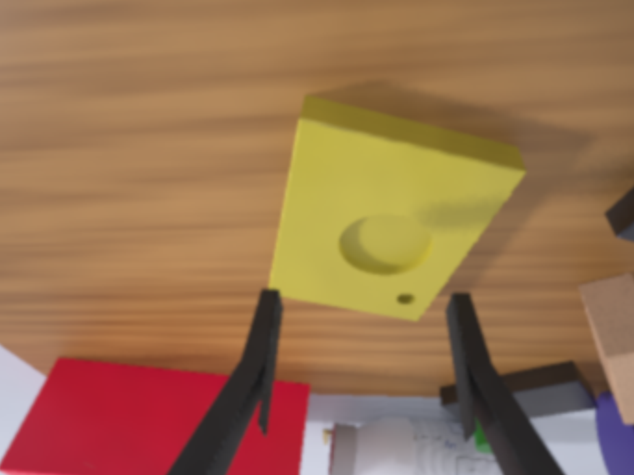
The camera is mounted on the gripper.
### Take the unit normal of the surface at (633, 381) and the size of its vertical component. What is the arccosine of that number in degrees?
0 degrees

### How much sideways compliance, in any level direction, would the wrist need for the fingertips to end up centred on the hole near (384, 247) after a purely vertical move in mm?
7mm

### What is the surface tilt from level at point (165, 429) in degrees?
90 degrees

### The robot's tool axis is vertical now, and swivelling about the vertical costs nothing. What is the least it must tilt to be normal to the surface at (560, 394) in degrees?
2 degrees

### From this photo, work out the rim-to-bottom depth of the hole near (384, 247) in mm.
4mm

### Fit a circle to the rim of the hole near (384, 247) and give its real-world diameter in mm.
29mm

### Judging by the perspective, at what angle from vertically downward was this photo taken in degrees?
49 degrees

